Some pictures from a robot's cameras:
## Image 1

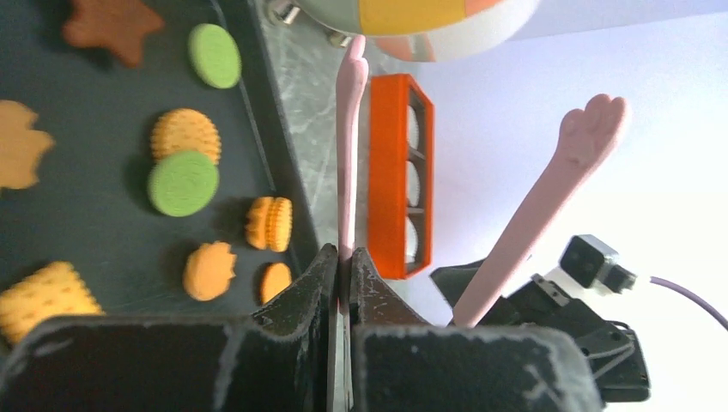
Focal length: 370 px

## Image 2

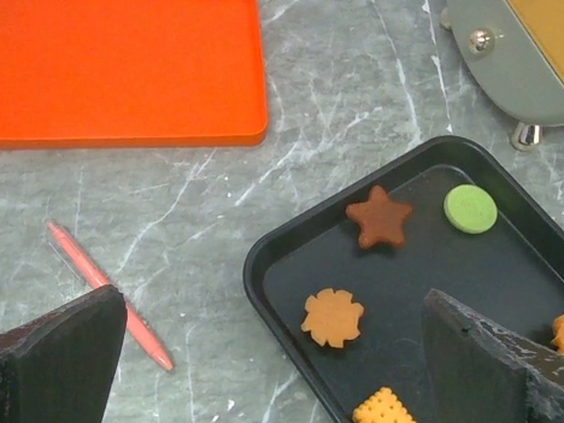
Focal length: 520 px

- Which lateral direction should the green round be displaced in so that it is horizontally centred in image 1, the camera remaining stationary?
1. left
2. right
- 2
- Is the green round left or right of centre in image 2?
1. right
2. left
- 1
